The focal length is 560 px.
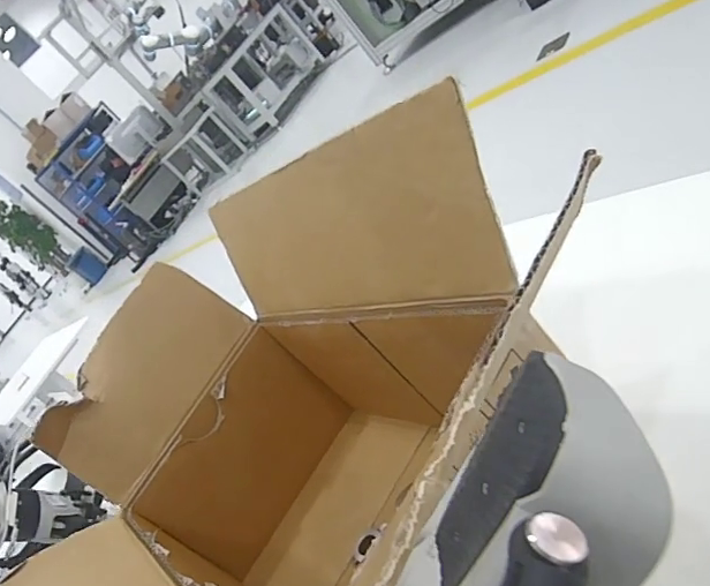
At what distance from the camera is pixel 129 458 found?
0.482 m

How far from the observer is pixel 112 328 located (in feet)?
1.736

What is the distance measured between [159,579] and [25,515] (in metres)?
0.271

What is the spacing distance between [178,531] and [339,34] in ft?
19.580

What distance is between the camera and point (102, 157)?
5.731 meters

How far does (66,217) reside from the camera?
5.781 metres

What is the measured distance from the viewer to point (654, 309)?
46.5 cm

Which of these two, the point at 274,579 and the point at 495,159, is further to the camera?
the point at 495,159

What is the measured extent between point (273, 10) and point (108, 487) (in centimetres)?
564.6

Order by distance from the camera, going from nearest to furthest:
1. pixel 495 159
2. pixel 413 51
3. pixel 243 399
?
pixel 243 399
pixel 495 159
pixel 413 51

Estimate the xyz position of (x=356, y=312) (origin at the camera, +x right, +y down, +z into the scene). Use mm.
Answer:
(-2, 16, 447)

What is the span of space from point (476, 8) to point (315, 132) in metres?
1.291

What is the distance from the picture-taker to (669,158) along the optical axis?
158.4 cm

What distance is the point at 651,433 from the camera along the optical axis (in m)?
0.395

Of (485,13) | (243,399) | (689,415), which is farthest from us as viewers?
(485,13)

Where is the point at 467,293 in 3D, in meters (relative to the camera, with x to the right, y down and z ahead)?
(0.066, 0.002, 0.366)

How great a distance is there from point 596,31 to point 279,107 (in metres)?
3.560

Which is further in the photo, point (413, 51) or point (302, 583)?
point (413, 51)

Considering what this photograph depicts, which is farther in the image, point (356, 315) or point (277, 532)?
point (277, 532)

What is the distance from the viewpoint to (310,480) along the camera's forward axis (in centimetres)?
58.1

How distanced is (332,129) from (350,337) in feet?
11.894

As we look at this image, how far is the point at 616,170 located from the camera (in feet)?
5.549

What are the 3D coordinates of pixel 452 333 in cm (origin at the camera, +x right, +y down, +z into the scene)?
(6.2, 2.9, 38.8)
